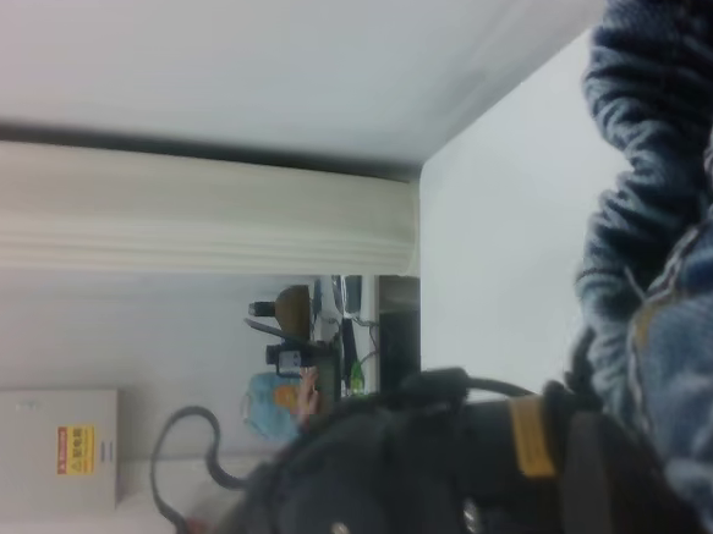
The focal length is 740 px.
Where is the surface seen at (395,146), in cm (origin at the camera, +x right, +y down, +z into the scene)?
(5.4, -16.9, 103.2)

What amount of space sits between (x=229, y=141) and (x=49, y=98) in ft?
0.765

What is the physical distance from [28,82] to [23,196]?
162 mm

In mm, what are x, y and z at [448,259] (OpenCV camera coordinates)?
(109, -9, 879)

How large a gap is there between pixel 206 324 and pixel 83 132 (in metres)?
2.566

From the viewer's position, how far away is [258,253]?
3.399ft

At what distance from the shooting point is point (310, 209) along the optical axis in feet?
3.416

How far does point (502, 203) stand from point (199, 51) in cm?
33.6

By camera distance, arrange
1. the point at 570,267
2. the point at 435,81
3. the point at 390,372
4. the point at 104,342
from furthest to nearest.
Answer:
the point at 104,342 > the point at 390,372 > the point at 435,81 > the point at 570,267

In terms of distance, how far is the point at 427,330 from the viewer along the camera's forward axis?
0.950 metres

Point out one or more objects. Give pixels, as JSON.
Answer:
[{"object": "waistband", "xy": [661, 209]}]

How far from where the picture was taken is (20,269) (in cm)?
98.1

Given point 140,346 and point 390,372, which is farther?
point 140,346

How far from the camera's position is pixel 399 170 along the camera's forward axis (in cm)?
114.7

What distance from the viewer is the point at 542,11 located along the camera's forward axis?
2.124ft

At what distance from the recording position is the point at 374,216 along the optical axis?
1.069 metres

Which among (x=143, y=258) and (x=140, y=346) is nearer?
(x=143, y=258)

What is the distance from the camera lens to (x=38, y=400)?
343.1 centimetres
